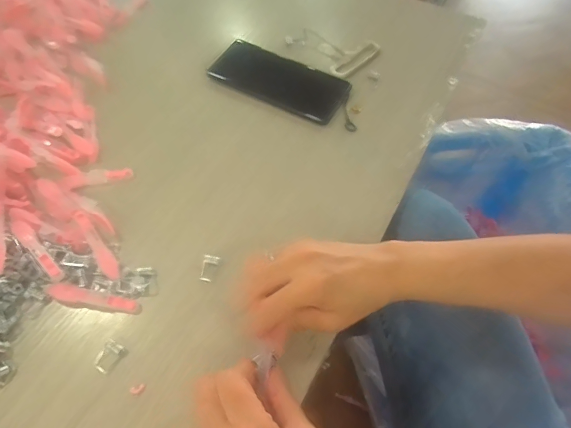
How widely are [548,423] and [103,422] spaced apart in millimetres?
397

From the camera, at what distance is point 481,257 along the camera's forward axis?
30.9cm

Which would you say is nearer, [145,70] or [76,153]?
[76,153]

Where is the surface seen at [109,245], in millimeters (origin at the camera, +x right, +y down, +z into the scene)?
(-159, 28, 352)

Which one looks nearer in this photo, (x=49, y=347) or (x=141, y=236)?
(x=49, y=347)

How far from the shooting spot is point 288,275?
289 mm

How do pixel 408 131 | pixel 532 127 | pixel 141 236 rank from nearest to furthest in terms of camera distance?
pixel 141 236 → pixel 408 131 → pixel 532 127

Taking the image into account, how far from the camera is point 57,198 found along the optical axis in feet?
1.224

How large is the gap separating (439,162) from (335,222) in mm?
737

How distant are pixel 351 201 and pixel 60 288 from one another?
0.275 meters

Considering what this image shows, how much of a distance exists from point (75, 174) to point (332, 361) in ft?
2.759

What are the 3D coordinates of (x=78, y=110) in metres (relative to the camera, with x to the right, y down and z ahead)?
(-0.229, -0.114, 0.429)

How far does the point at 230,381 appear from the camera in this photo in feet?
0.816

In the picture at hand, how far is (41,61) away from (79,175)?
190 mm

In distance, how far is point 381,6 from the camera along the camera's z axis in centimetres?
53.1

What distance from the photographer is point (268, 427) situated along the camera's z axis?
228 millimetres

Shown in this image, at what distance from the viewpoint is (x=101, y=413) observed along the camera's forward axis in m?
0.291

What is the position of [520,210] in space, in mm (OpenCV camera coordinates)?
(619, -9, 1075)

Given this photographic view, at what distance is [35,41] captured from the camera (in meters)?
0.485

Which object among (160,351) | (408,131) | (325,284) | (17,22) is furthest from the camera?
(17,22)

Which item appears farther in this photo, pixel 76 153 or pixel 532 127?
pixel 532 127

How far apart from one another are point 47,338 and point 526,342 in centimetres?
43.5

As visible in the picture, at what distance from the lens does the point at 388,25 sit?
52.9 cm
